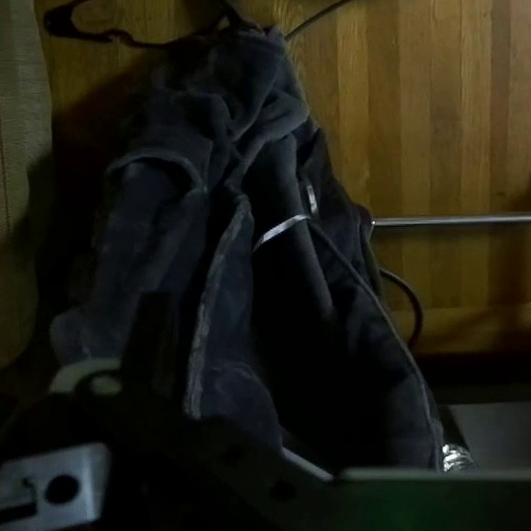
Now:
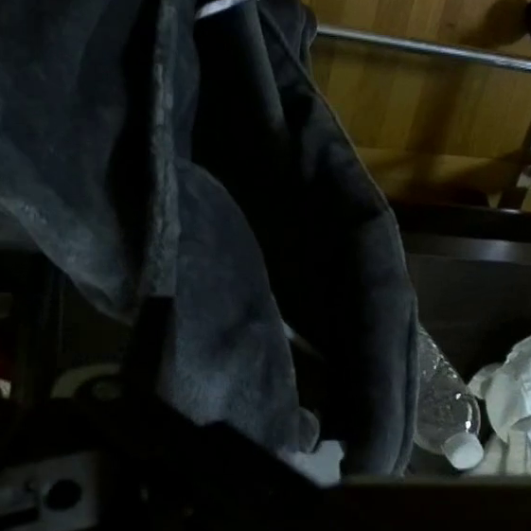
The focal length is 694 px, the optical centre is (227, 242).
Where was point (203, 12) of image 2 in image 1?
[261, 241]
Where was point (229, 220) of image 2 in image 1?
[250, 402]
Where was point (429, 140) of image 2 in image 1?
[508, 292]
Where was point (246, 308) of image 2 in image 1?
hidden
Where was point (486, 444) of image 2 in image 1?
out of view
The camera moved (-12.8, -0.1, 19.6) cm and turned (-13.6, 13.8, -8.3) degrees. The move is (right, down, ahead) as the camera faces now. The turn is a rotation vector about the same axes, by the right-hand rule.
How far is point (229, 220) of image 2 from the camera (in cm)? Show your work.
Match in image 1: (250, 402)
Lens distortion: small
With the camera's turn undone = (250, 402) rotated by (13.6, -13.8, 8.3) degrees = (71, 226)
Parallax in x = 71 - 229 = -158 px
Pixels from centre = 71 - 227 = -156 px
Depth = (focal length * move right - pixels from centre * move ahead) / parallax = (694 * (-12.8) - (-156) * 19.6) / (-158) = (-8883.2 - (-3057.6)) / (-158) = -5825.6 / (-158) = 36.9 cm
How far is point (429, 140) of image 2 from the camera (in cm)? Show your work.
Match in image 1: (508, 292)
Lens distortion: small
With the camera's turn undone = (508, 292) rotated by (13.6, -13.8, 8.3) degrees = (331, 154)
Parallax in x = 331 - 429 = -98 px
Pixels from centre = 331 - 227 = 104 px
Depth = (focal length * move right - pixels from centre * move ahead) / parallax = (694 * (-12.8) - 104 * 19.6) / (-98) = (-8883.2 - 2038.4) / (-98) = -10921.6 / (-98) = 111.4 cm
